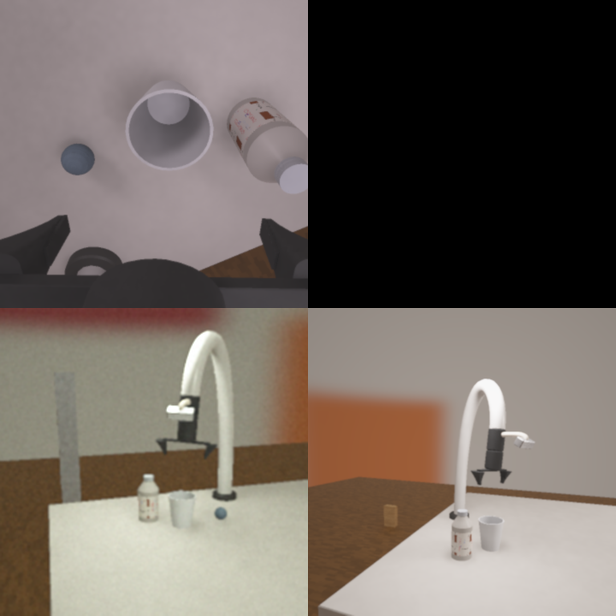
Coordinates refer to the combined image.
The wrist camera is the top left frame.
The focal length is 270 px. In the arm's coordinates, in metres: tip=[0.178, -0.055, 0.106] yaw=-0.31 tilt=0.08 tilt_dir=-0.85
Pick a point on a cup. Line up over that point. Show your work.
Cup: at (169, 127)
Spot straight below the gripper: (164, 111)
Error right in the picture ≈ 0.005 m
Error up in the picture ≈ -0.018 m
Picture right, in the arm's axes = (cos(yaw), sin(yaw)) = (cos(-0.31), sin(-0.31)) = (0.952, -0.305)
Picture up, in the arm's axes = (-sin(yaw), cos(yaw)) = (0.305, 0.952)
Move = error right × picture right + error up × picture up = 0.005 × (0.952, -0.305) + (-0.018) × (0.305, 0.952) = (-0.001, -0.019) m
New position = tip + move = (0.178, -0.055) + (-0.001, -0.019) = (0.177, -0.074) m
Distance to move = √((-0.001)² + (-0.019)²) = 0.019 m
Already lined up (within 0.02 m)? 0.019 < 0.02, so yes
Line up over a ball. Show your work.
Ball: at (77, 159)
Spot straight below the gripper: (164, 111)
Error right in the picture ≈ -0.104 m
Error up in the picture ≈ -0.048 m
Picture right, in the arm's axes = (cos(yaw), sin(yaw)) = (cos(-0.31), sin(-0.31)) = (0.952, -0.305)
Picture up, in the arm's axes = (-sin(yaw), cos(yaw)) = (0.305, 0.952)
Move = error right × picture right + error up × picture up = -0.104 × (0.952, -0.305) + (-0.048) × (0.305, 0.952) = (-0.114, -0.014) m
New position = tip + move = (0.178, -0.055) + (-0.114, -0.014) = (0.064, -0.069) m
Distance to move = √((-0.114)² + (-0.014)²) = 0.115 m
Already lined up (within 0.02 m)? 0.115 ≥ 0.02, so no
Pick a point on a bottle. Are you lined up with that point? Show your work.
Bottle: at (270, 145)
Spot straight below the gripper: (164, 111)
Error right in the picture ≈ 0.097 m
Error up in the picture ≈ 0.002 m
Picture right, in the arm's axes = (cos(yaw), sin(yaw)) = (cos(-0.31), sin(-0.31)) = (0.952, -0.305)
Picture up, in the arm's axes = (-sin(yaw), cos(yaw)) = (0.305, 0.952)
Move = error right × picture right + error up × picture up = 0.097 × (0.952, -0.305) + 0.002 × (0.305, 0.952) = (0.093, -0.028) m
New position = tip + move = (0.178, -0.055) + (0.093, -0.028) = (0.271, -0.083) m
Distance to move = √(0.093² + (-0.028)²) = 0.097 m
Lined up (within 0.02 m)? 0.097 ≥ 0.02, so no
